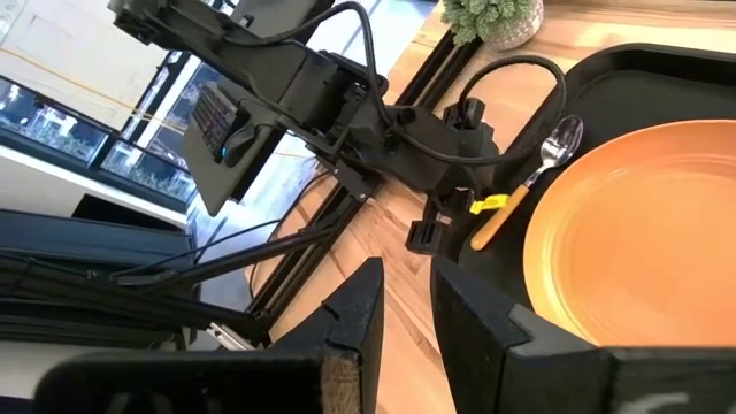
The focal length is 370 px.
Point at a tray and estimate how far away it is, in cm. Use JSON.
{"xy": [642, 85], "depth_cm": 41.5}
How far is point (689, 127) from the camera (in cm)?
34.1
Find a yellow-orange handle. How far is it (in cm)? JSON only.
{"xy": [484, 235], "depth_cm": 46.1}
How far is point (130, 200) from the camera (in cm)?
315.2
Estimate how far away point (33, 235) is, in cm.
234.5
